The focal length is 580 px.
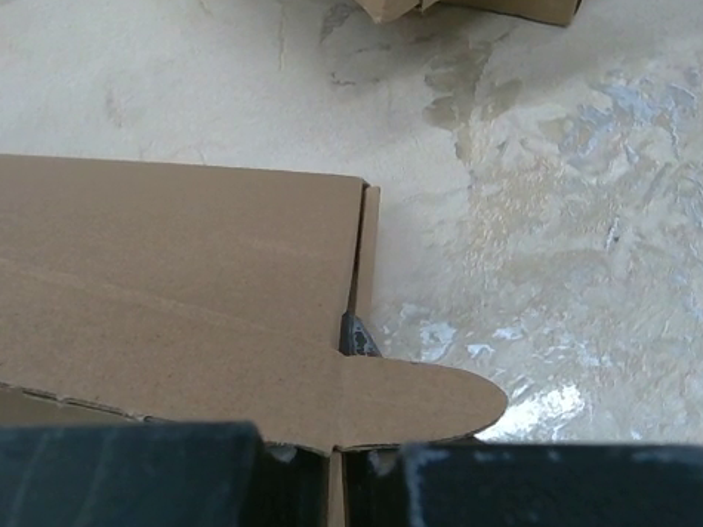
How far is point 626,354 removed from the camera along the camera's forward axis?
0.690 feet

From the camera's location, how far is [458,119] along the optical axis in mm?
261

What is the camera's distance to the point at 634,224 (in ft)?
0.762

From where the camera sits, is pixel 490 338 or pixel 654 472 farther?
pixel 490 338

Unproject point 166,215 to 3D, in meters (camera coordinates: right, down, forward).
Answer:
(-0.059, -0.015, 0.184)

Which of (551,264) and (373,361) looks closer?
(373,361)

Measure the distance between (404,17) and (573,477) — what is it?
29.4 cm

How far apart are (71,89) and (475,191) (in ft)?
0.675

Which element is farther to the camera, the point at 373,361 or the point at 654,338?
the point at 654,338

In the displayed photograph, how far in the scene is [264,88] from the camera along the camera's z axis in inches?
10.96

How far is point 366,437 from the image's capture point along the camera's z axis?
76 mm

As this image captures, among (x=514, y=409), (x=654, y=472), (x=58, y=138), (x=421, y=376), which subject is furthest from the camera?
(x=58, y=138)

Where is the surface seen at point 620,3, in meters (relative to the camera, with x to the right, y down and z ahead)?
(0.133, -0.128, 0.286)

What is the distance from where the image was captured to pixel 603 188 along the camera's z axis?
0.790 feet

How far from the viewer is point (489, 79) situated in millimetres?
270

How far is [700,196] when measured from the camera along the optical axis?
0.774 feet

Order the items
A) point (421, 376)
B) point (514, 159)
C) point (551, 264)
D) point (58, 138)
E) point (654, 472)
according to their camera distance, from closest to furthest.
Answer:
point (654, 472) → point (421, 376) → point (551, 264) → point (514, 159) → point (58, 138)

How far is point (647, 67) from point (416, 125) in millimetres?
110

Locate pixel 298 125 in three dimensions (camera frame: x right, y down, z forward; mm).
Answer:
(-25, -64, 267)

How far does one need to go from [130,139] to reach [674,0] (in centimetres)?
27.2

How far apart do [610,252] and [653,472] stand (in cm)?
21.3

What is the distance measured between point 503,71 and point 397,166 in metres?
0.073

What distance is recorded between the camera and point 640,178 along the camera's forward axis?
0.242 meters
